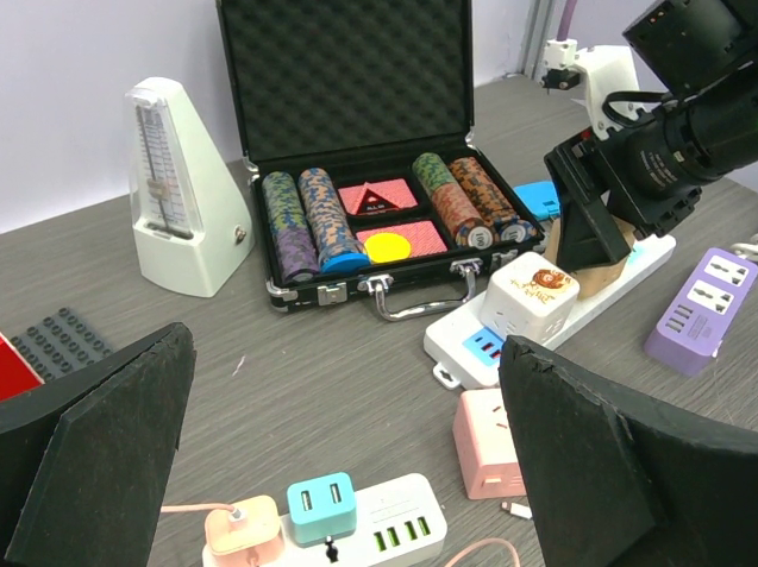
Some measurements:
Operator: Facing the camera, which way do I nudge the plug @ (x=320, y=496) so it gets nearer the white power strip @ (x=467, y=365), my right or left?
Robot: Left.
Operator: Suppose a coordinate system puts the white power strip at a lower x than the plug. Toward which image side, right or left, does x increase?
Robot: Left.
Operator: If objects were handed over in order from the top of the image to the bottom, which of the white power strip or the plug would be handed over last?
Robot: The plug.
